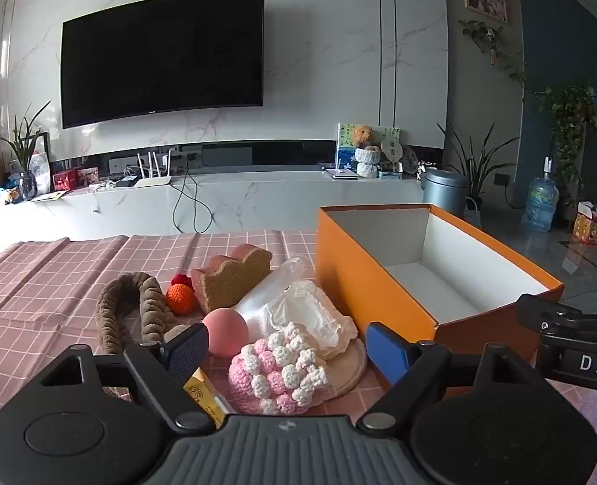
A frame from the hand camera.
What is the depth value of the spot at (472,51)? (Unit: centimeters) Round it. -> 165
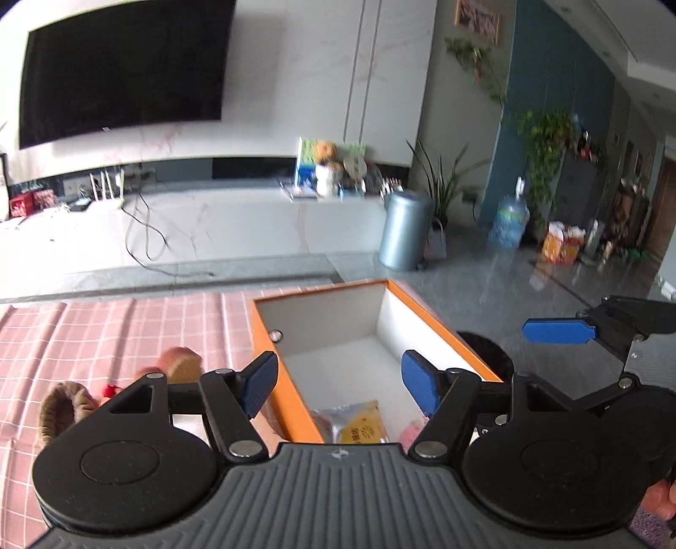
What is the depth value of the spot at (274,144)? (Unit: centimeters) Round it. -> 155
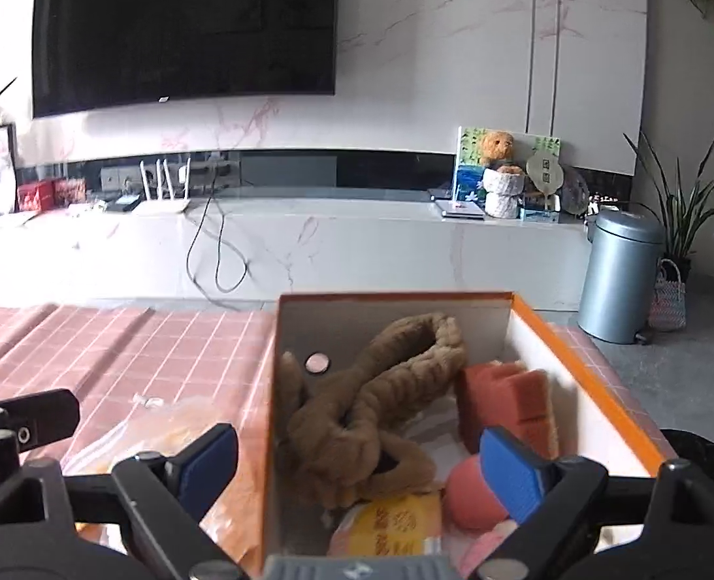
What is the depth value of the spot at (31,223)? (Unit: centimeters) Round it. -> 156
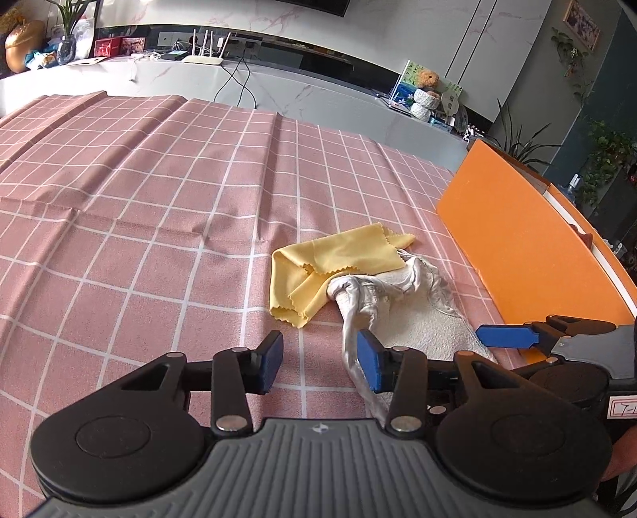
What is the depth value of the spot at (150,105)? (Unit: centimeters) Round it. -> 36
